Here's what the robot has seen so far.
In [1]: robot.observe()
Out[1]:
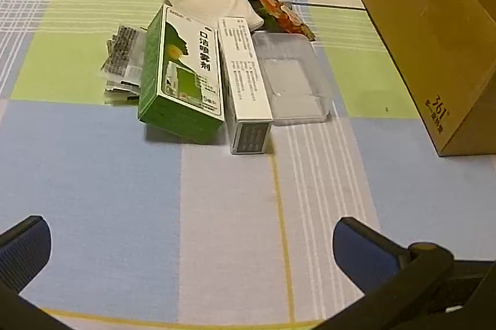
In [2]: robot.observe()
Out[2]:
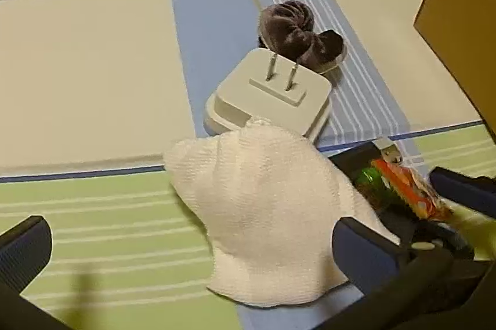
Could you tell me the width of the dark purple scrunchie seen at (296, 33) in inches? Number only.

2.3

